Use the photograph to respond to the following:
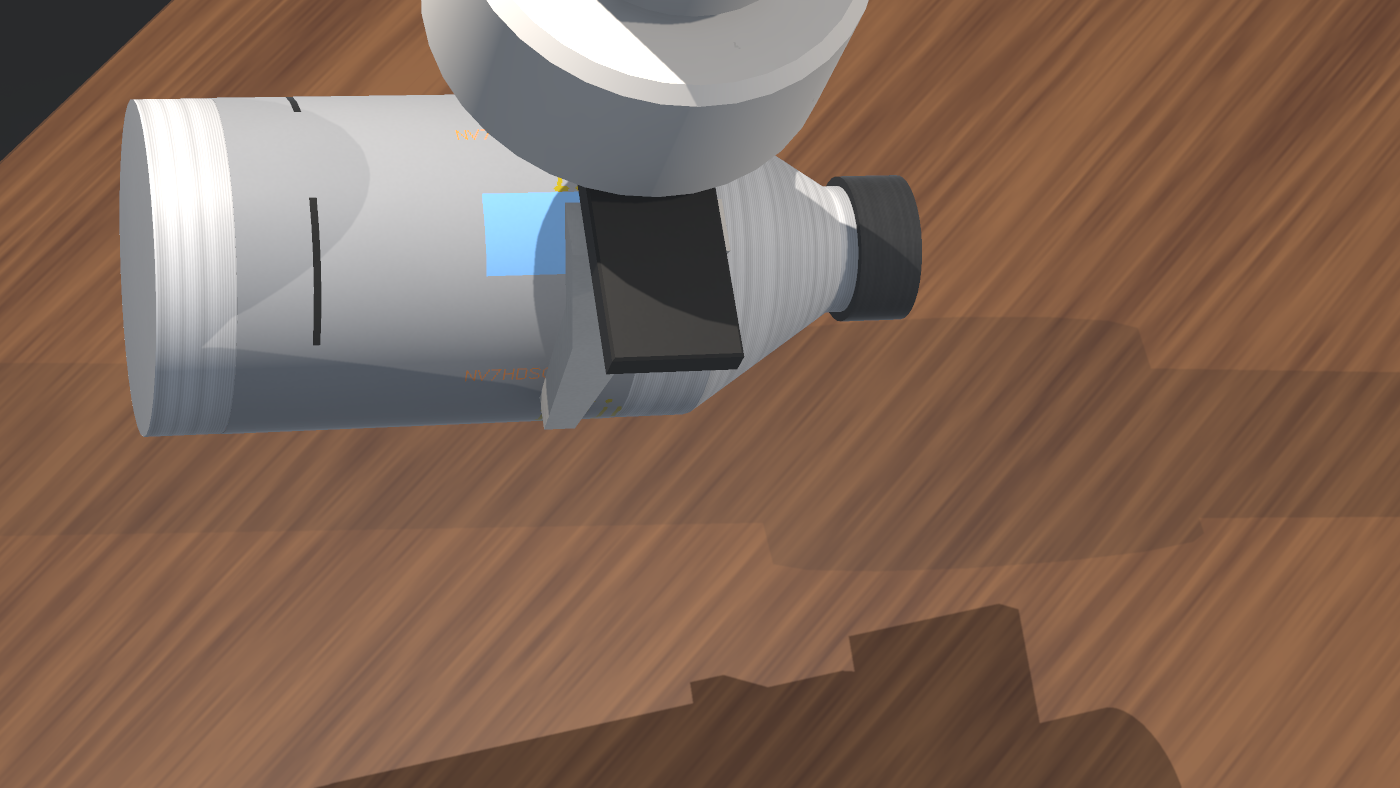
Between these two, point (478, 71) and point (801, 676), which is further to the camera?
point (801, 676)

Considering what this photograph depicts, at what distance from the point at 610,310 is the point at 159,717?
0.336 m

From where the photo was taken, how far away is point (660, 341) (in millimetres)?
533

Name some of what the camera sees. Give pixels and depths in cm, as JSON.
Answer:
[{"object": "bottle", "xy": [425, 267], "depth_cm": 59.9}]

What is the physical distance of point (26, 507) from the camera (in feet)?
2.822

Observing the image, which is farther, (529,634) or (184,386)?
(529,634)

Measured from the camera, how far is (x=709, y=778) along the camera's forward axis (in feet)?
2.673

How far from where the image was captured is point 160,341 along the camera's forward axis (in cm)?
58.9

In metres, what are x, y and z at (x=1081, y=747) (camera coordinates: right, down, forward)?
(0.098, 0.091, 0.815)

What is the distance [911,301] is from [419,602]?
0.778 ft

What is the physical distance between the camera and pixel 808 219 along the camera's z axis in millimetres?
636

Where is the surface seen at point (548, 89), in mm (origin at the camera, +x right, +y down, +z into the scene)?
(-25, -50, 518)

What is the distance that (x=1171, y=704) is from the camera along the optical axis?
0.820 metres

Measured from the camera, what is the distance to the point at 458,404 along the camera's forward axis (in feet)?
2.028

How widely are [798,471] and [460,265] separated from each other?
270 mm

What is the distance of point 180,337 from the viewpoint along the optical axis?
59.0cm

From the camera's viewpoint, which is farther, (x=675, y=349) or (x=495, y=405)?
(x=495, y=405)

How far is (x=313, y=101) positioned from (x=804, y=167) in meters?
0.308
